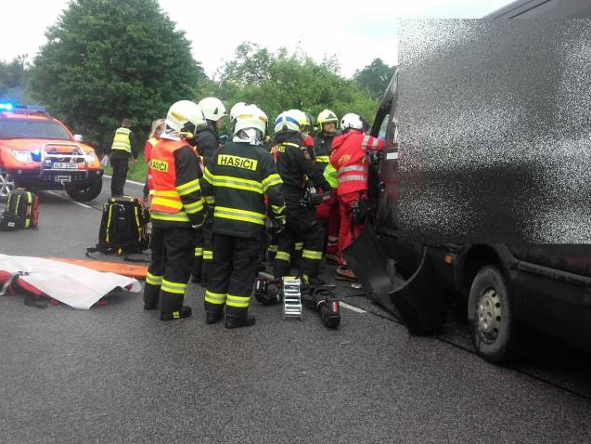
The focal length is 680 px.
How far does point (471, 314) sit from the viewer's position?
15.5 ft

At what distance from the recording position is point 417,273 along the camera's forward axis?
5.12 meters

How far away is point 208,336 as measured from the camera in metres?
5.25

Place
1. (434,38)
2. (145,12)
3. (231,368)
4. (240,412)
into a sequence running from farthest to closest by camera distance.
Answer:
(145,12) > (231,368) > (240,412) > (434,38)

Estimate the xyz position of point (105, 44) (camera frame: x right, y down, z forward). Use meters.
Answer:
(-8.17, -7.64, 29.45)

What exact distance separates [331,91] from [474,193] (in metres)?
21.7

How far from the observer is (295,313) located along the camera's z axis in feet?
18.9

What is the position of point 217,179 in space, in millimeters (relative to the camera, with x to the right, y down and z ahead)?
(-638, -346, 5580)

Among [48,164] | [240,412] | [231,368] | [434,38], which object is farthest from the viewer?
[48,164]

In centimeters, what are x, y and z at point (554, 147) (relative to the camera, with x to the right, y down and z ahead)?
(100, -29, 259)

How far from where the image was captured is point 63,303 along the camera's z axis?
5.98 meters

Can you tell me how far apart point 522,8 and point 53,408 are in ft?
12.1

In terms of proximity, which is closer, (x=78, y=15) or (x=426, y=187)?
(x=426, y=187)

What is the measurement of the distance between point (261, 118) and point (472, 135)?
10.7 feet

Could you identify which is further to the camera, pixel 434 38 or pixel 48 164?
pixel 48 164

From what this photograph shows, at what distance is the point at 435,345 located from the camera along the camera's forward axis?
505 cm

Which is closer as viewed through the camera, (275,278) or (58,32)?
(275,278)

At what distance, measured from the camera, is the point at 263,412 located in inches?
146

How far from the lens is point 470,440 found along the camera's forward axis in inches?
132

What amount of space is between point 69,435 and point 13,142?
10.9m

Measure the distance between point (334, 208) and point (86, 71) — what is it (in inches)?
970

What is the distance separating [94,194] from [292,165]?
866 cm

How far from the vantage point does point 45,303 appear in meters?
5.93
